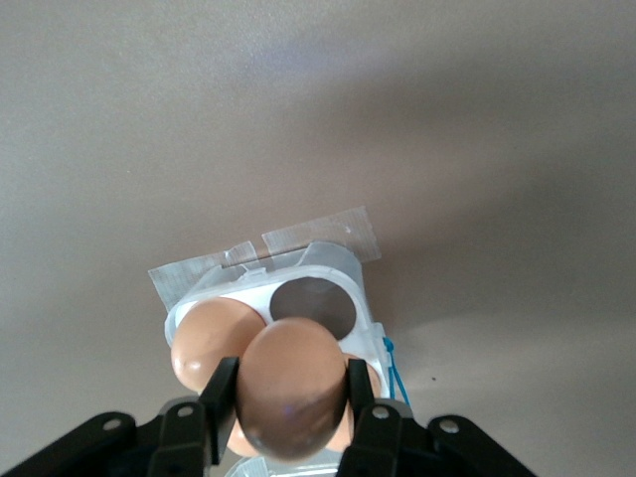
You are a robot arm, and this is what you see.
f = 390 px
**Question:** Which of the point at column 617, row 416 and the empty cup located at column 315, row 307 is at the greater distance from the camera?
A: the empty cup located at column 315, row 307
B: the point at column 617, row 416
**Answer:** B

**Question:** What's the distance from my viewpoint to the point at column 365, row 454?
A: 9.8 inches
B: 7.0 inches
C: 5.0 inches
D: 3.6 inches
**Answer:** D

**Question:** Please verify whether the lens is less than 8 inches from the egg located at column 290, row 386.
A: No
B: Yes
**Answer:** B

**Question:** what is distance of the point at column 412, row 234 to the camera
A: 15.9 inches
B: 23.0 inches
C: 7.7 inches
D: 11.1 inches
**Answer:** C

**Question:** What's the z-distance of the point at column 79, row 227 from the camera?
A: 12.2 inches
B: 8.5 inches
**Answer:** B

**Question:** What's the z-distance of the point at column 115, row 36 from the camera?
A: 6.8 inches
B: 3.9 inches
**Answer:** A

**Question:** Tell me: the point at column 588, row 217 or the point at column 383, row 416, which is nearer the camera?
A: the point at column 383, row 416
B: the point at column 588, row 217
**Answer:** A

